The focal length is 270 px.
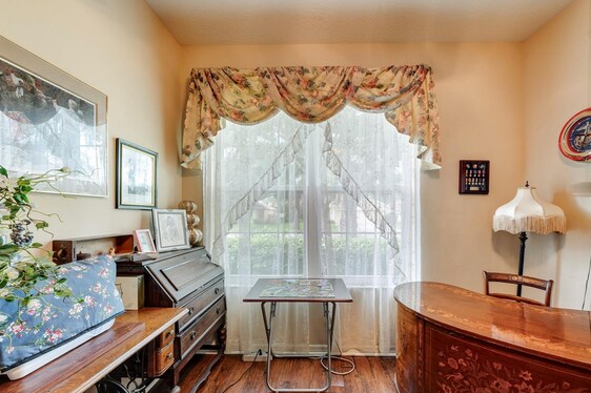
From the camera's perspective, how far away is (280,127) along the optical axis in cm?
247

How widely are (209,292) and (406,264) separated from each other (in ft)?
5.60

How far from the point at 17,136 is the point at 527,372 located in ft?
7.81

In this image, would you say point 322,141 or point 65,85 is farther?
point 322,141

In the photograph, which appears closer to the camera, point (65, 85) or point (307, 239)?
point (65, 85)

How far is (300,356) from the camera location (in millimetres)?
2384

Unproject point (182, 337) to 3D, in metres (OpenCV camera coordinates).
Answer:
(-0.68, 0.87, 1.66)

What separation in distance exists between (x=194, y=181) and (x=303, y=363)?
76.5 inches

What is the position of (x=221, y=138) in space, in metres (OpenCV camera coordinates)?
(-0.68, -0.54, 2.52)

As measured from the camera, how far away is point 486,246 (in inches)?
93.5

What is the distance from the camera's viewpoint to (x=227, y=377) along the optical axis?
216 centimetres

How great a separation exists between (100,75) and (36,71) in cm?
42

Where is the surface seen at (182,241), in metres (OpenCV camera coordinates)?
(-0.88, 0.36, 2.15)

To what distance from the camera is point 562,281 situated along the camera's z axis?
6.47 feet

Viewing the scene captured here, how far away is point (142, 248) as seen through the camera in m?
1.84

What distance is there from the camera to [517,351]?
1.08 m

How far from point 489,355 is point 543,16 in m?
2.65

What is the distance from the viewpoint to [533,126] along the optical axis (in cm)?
227

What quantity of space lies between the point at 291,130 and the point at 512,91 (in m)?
2.11

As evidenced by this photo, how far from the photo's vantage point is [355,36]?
2.37 metres

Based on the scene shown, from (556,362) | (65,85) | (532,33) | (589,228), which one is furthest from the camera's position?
(532,33)

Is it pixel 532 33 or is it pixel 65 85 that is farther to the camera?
pixel 532 33

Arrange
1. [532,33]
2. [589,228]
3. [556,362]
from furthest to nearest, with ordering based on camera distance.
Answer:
[532,33]
[589,228]
[556,362]
